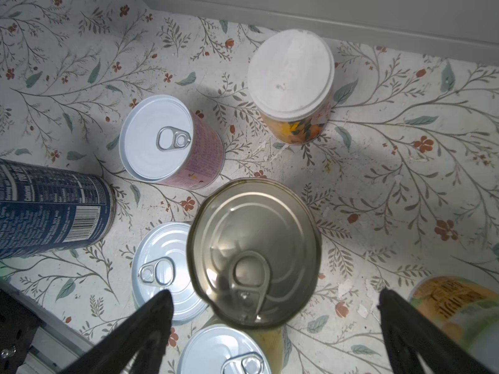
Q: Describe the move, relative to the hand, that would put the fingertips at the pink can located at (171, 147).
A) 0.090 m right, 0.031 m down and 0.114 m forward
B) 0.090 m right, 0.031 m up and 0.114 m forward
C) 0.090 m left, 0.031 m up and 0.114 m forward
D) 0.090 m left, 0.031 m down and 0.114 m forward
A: C
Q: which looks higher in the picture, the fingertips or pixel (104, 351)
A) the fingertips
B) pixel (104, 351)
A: A
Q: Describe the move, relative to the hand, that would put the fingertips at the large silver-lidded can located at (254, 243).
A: 0.011 m left, 0.010 m up and 0.025 m forward
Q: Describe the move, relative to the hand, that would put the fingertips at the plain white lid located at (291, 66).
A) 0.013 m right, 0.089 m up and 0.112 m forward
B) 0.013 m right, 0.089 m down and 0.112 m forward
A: A
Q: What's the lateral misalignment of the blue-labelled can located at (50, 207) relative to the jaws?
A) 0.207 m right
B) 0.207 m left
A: B
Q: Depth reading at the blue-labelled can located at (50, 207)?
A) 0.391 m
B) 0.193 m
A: B
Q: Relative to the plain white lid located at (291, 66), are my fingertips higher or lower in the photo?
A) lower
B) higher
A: A
